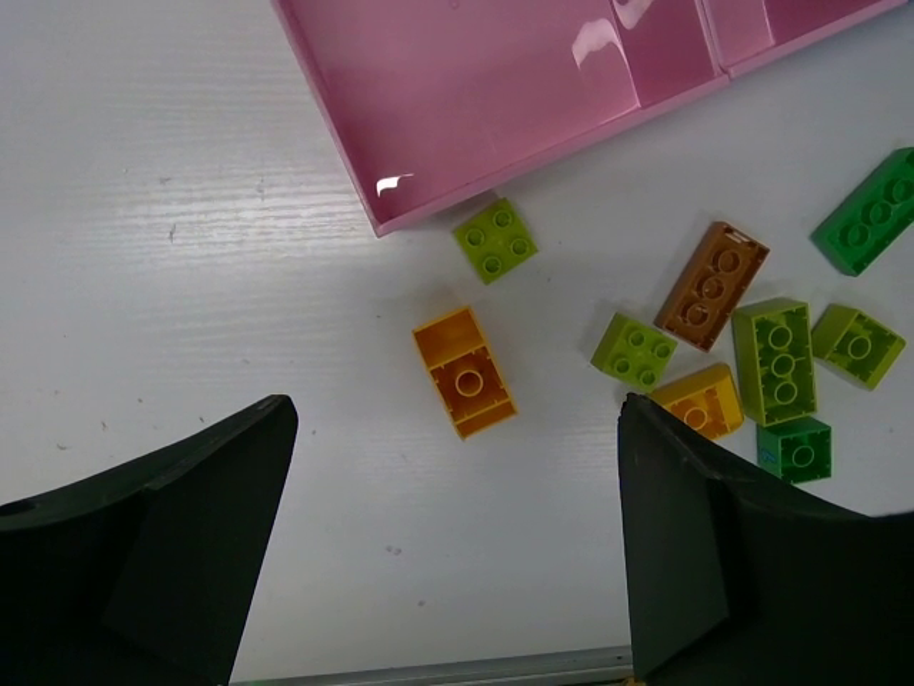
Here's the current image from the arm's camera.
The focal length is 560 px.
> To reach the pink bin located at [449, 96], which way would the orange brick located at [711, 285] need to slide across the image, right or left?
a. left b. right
a.
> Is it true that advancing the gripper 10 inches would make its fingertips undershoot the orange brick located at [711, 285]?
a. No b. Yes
a.
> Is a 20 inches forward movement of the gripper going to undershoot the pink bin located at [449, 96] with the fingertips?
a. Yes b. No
b.
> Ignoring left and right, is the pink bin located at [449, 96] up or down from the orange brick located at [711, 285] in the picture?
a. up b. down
a.
